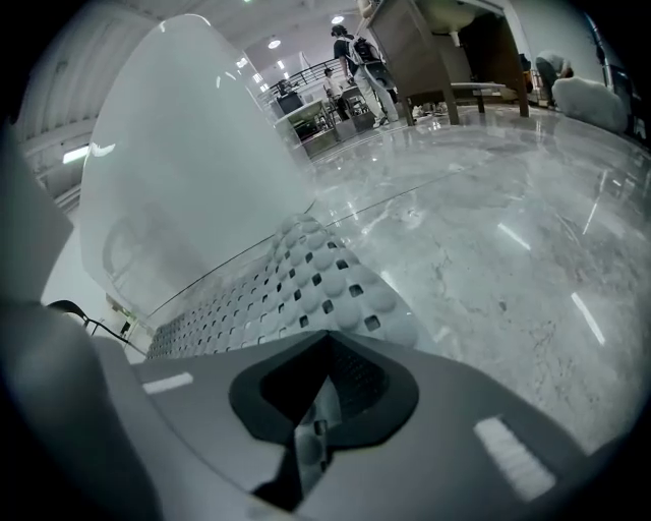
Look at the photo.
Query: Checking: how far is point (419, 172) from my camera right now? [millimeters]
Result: 247
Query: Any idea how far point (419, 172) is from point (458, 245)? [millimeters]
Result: 206
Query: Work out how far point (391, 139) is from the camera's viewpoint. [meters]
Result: 0.60
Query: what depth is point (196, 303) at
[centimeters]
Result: 29
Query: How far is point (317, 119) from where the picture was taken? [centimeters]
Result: 220
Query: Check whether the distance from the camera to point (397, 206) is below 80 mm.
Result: no
